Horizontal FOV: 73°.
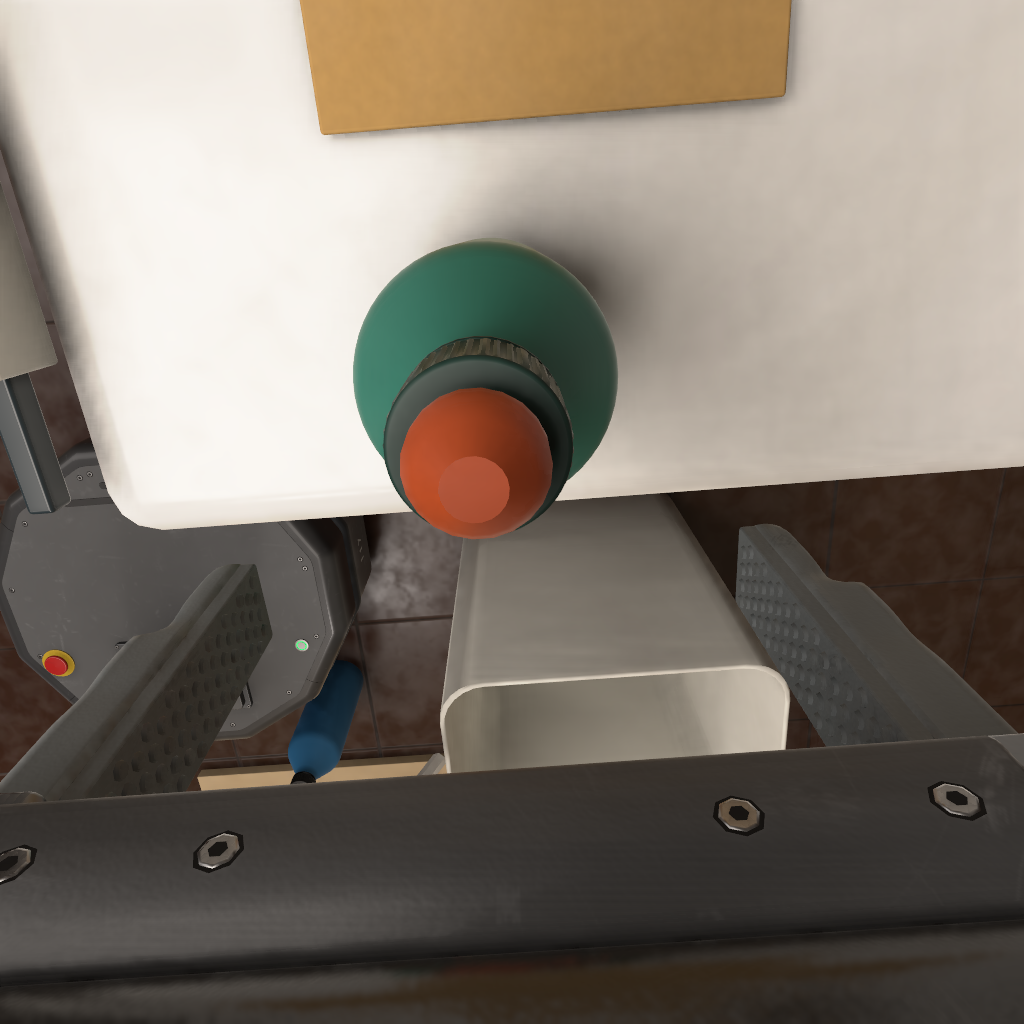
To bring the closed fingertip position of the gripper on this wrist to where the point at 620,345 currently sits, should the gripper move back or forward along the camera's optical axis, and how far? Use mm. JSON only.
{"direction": "forward", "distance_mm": 143}

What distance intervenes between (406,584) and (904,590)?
95.0cm

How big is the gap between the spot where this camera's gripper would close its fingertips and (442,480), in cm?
5.3

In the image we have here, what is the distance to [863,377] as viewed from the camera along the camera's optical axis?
31.3 cm

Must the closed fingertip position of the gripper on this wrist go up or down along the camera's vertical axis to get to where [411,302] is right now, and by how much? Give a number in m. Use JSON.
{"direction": "up", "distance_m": 0.069}

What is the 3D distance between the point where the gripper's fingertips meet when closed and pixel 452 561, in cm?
113.3

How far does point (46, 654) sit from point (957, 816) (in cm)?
124.8

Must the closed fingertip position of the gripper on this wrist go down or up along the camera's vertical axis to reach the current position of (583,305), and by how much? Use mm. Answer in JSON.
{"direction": "up", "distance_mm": 71}

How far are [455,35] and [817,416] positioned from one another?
0.219m

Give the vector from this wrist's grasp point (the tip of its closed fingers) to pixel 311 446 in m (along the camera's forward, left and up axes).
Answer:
(0.159, 0.090, 0.047)

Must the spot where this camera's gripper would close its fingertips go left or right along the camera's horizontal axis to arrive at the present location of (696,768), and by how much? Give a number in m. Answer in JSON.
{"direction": "right", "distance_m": 0.022}

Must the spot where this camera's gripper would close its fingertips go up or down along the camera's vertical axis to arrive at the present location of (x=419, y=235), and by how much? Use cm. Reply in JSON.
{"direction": "up", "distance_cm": 13.2}

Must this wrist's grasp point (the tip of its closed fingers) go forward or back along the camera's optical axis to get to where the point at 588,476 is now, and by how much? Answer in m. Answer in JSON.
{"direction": "forward", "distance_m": 0.168}

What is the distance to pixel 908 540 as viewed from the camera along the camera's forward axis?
1.284 meters

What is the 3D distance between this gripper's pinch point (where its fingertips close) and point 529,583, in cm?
77.3

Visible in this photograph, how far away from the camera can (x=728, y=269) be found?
0.968ft

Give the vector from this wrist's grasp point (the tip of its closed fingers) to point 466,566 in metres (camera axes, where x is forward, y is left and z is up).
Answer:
(0.858, 0.064, -0.064)

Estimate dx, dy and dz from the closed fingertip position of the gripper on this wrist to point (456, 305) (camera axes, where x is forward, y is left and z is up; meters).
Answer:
(0.005, 0.011, 0.067)

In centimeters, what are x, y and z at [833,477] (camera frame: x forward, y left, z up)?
(34.2, -15.9, 1.7)

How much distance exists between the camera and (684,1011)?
0.050 m
